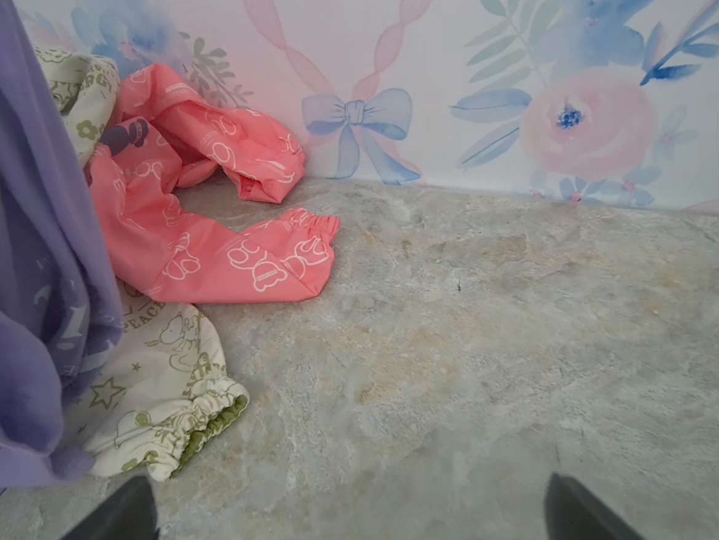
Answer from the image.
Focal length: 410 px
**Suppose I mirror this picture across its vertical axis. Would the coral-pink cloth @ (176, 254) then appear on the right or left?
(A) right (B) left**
A

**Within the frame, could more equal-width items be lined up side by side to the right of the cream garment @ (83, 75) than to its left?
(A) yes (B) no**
A

